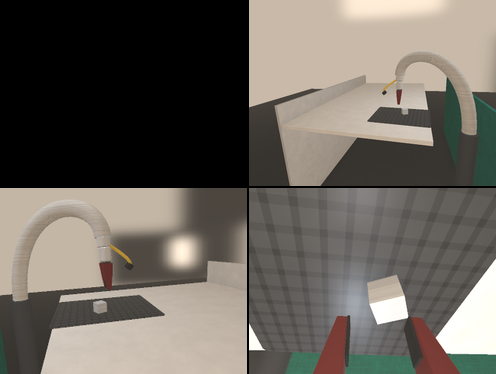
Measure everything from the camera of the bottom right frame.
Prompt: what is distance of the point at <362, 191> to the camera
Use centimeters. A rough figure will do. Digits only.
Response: 14

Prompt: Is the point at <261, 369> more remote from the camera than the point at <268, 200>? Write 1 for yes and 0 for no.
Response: 1

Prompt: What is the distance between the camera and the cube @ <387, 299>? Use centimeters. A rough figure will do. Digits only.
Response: 17

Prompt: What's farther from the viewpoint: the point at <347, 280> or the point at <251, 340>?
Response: point at <251, 340>

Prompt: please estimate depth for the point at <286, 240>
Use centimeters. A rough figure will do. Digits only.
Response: 16

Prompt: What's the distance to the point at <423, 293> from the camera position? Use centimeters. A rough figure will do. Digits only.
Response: 23

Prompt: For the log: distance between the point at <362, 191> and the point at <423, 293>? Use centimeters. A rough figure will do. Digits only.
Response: 15

